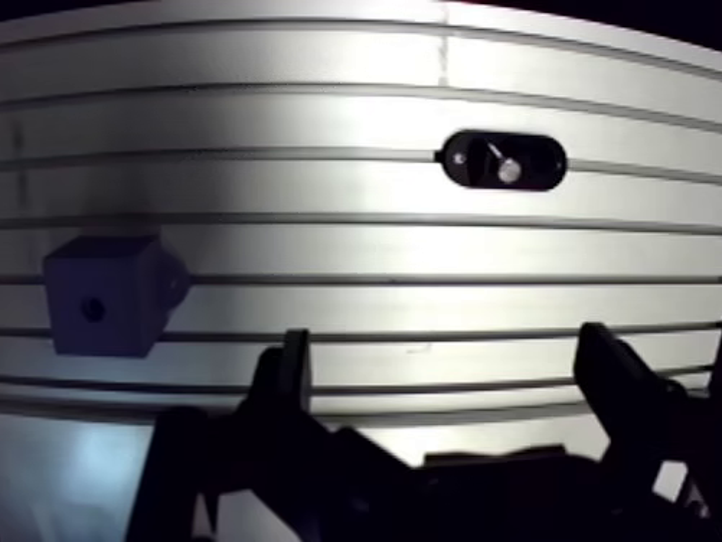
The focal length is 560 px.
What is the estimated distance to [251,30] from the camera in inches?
15.02

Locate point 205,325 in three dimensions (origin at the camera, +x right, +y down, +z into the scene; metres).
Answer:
(-0.128, 0.045, 0.444)

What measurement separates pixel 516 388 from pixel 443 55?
298mm

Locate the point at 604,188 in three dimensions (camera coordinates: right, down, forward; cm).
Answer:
(21.0, -7.1, 44.0)

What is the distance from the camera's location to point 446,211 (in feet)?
1.425

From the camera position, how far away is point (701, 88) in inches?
16.58

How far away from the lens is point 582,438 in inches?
19.55

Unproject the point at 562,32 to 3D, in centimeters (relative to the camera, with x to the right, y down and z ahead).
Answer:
(16.5, -19.4, 40.0)

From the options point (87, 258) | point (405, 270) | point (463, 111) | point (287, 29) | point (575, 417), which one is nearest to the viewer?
point (87, 258)

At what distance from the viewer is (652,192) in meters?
0.445

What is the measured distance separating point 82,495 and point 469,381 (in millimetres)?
394

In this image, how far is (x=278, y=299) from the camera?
1.453 feet

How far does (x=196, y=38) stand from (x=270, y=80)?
0.067 meters

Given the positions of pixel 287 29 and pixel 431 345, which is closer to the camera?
pixel 287 29

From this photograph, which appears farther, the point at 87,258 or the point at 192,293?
the point at 192,293

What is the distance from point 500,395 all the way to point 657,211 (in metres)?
0.224

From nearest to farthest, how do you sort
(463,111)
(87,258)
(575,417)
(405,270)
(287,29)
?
(87,258)
(287,29)
(463,111)
(405,270)
(575,417)

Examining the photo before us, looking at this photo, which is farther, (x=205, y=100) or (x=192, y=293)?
(x=192, y=293)

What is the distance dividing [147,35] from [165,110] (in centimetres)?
6.2

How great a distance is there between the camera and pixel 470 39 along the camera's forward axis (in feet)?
1.302

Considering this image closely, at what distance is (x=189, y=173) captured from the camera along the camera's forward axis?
0.408 metres

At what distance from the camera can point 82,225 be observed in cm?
41.2

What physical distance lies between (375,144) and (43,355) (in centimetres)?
34.5
